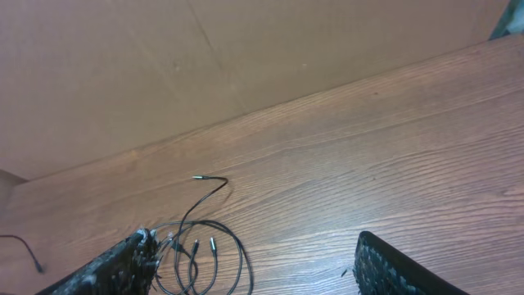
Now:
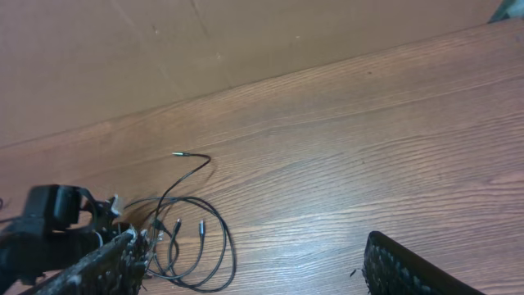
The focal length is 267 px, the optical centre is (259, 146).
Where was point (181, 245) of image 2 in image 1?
[201, 264]
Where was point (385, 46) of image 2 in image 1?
[389, 67]
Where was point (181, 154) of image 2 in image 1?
[200, 177]
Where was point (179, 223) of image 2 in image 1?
[197, 243]
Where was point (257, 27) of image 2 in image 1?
[266, 58]
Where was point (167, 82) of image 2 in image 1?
[187, 111]
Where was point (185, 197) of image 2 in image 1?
[203, 219]
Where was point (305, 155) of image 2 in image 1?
[317, 174]
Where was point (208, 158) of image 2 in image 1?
[225, 180]
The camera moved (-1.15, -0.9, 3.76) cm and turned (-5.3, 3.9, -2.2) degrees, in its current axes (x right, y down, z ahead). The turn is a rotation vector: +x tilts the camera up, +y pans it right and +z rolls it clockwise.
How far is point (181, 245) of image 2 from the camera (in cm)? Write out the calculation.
Match in image 1: (201, 264)
Lens distortion: small
Without the rotation = (201, 264) rotated by (5.3, -3.9, 2.2) degrees = (180, 235)
Disparity in y = 235 − 245 = -10 px
Pixels from centre = 235 − 146 = 89 px
Depth = (focal length × move down − pixels from centre × move ahead) ÷ disparity = (267 × (-0.9) − 89 × 3.76) ÷ (-10) = (-240.3 − 334.64) ÷ (-10) = -574.94 ÷ (-10) = 57.5 cm
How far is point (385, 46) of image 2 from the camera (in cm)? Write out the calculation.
Match in image 1: (389, 67)
Lens distortion: small
Without the rotation = (389, 67) rotated by (5.3, -3.9, 2.2) degrees = (374, 47)
Disparity in x = 374 − 385 = -11 px
Pixels from centre = 374 − 259 = 115 px
Depth = (focal length × move right − pixels from centre × move ahead) ÷ disparity = (267 × (-1.15) − 115 × 3.76) ÷ (-11) = (-307.05 − 432.4) ÷ (-11) = -739.45 ÷ (-11) = 67.2 cm
